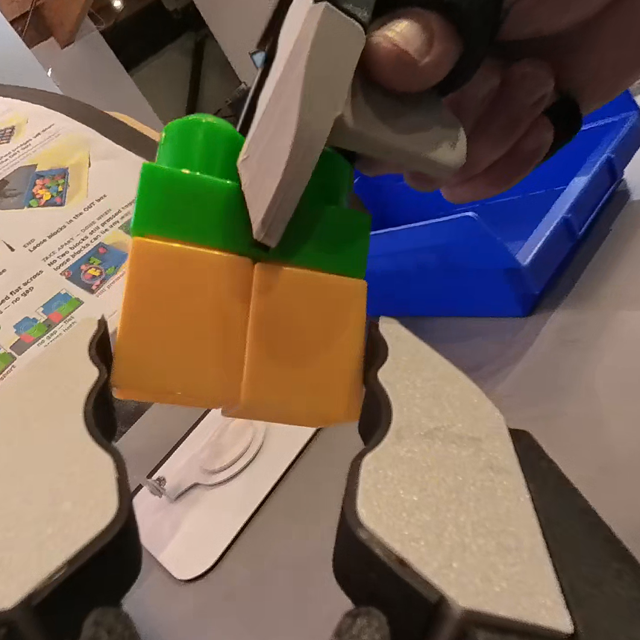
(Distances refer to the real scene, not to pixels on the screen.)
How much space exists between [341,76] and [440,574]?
108mm

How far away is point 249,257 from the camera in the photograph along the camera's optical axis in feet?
0.401

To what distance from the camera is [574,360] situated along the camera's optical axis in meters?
0.341

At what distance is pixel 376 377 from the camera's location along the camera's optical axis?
0.104 m

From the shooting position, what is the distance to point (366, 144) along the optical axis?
132 mm

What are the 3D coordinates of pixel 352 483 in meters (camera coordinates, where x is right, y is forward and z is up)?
(0.004, 0.078, -0.027)

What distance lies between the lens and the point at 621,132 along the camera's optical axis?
1.432ft

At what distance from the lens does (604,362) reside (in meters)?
0.328

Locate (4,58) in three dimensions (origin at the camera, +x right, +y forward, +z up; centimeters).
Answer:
(-269.2, 388.6, 219.2)

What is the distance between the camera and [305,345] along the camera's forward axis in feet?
0.398

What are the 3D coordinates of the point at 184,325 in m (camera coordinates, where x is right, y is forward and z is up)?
(-0.034, 0.114, -0.002)

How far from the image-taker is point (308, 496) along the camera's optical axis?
0.354 m

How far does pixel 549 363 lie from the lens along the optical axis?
0.349 metres
